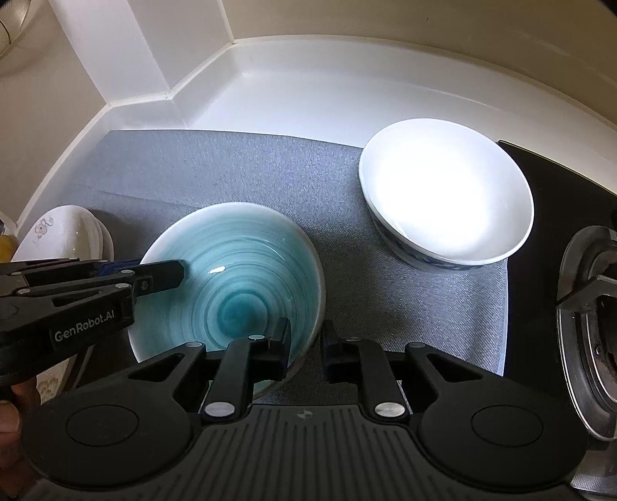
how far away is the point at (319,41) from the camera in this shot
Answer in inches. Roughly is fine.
Around 11 inches.

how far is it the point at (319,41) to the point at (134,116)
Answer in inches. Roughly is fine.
Estimated: 11 inches.

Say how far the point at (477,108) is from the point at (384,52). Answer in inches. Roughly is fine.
Close to 5 inches.

